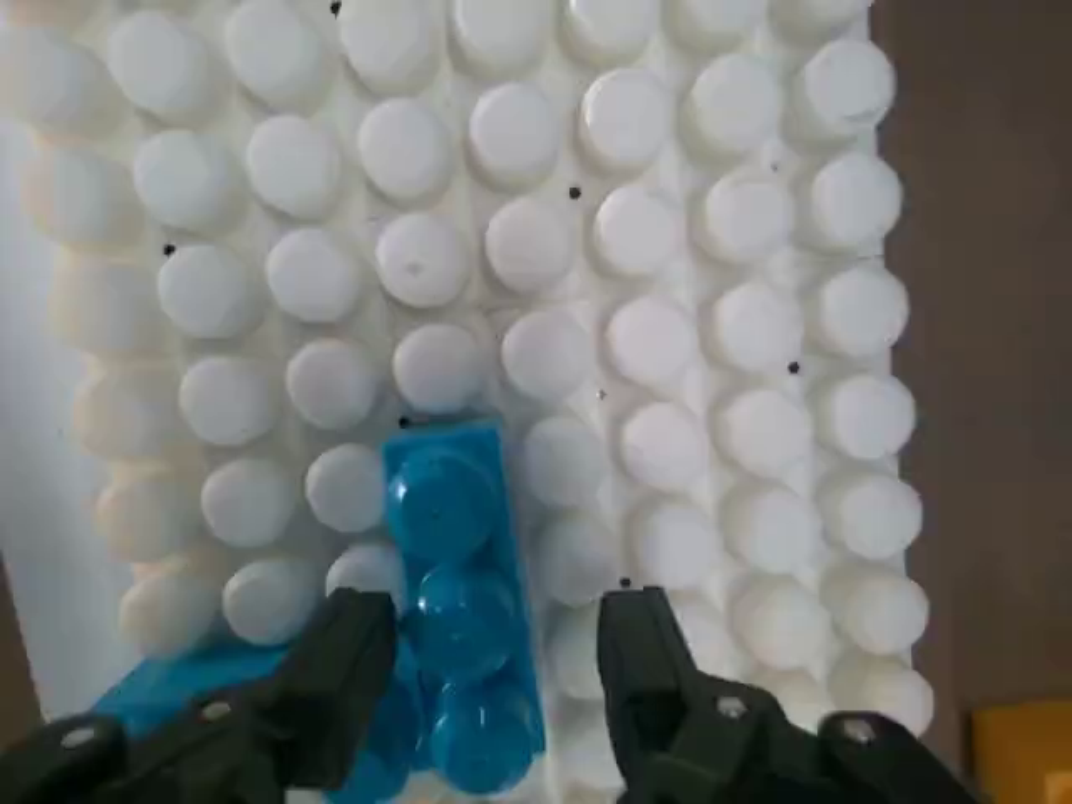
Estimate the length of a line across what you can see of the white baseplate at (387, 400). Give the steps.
Actual span ≈ 24.4 cm
Edge pixels: (77, 400), (912, 400)
Span in the image = 912 - 77 = 835 px
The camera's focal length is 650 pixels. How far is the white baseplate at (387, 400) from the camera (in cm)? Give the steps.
Depth = focal length · actual span / span in the image = 650 · 24.4 / 835 = 19.0 cm
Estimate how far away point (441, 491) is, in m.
0.15
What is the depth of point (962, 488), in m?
0.23
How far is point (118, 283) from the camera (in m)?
0.18
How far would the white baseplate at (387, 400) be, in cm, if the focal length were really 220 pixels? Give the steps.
Depth = focal length · actual span / span in the image = 220 · 24.4 / 835 = 6.4 cm
